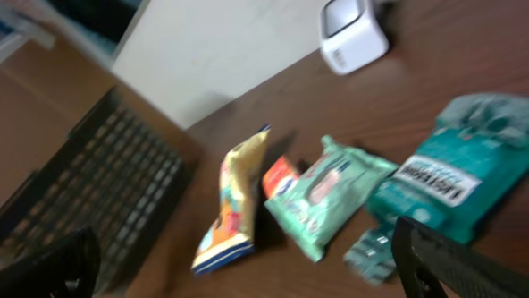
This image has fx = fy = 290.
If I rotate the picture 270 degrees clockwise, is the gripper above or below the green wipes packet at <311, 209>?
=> below
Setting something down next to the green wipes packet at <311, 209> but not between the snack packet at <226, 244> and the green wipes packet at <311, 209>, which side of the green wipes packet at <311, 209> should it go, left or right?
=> right
